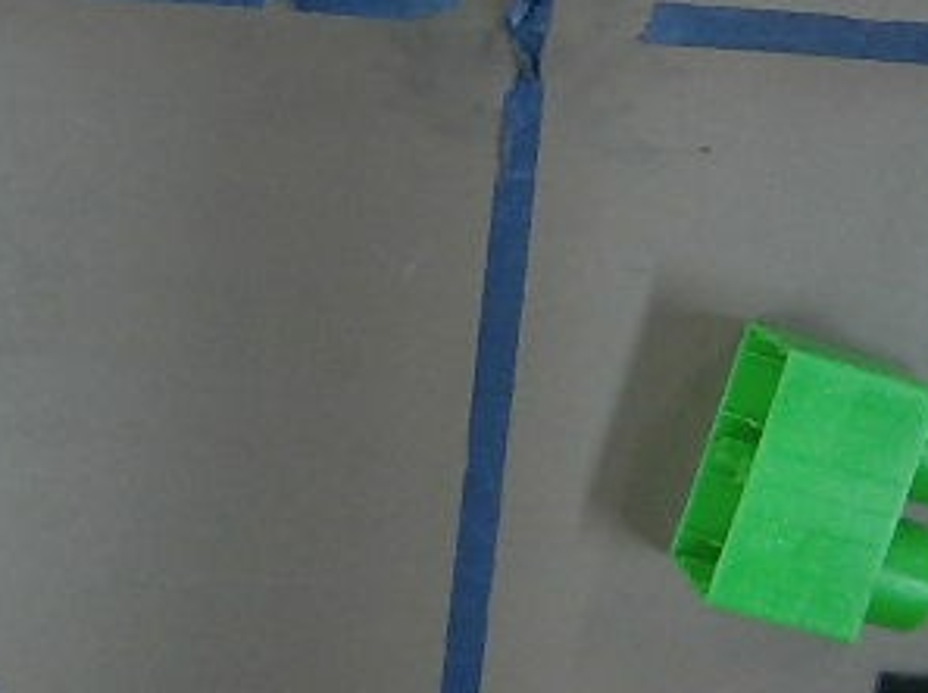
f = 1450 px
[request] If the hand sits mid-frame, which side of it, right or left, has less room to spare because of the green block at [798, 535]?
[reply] Right
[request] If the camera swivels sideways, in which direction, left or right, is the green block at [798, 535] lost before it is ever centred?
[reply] Left
